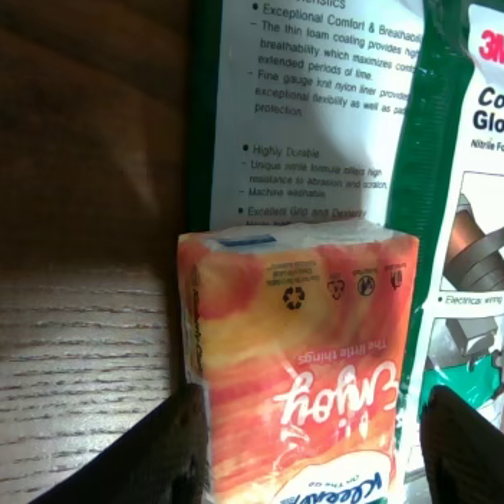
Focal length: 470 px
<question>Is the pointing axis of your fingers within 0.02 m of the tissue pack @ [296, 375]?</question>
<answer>yes</answer>
